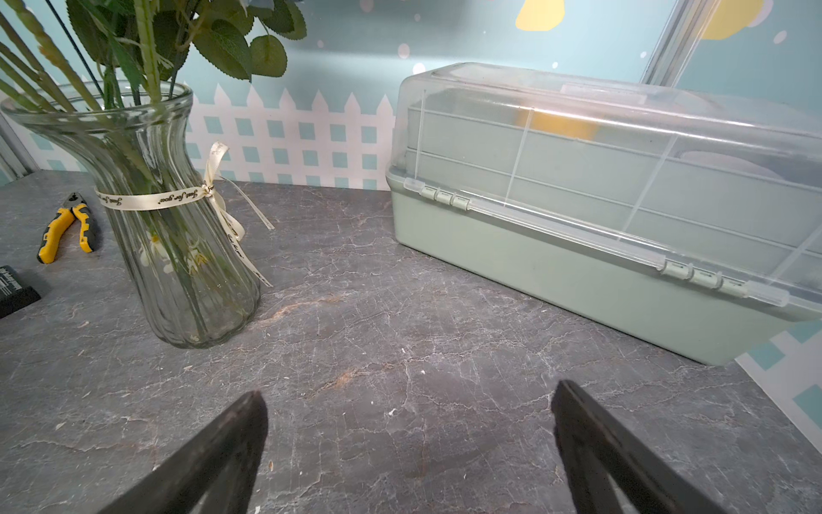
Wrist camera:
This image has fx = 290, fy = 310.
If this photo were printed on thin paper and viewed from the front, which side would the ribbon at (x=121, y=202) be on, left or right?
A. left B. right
A
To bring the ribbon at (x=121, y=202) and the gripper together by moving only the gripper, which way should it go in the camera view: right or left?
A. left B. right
A
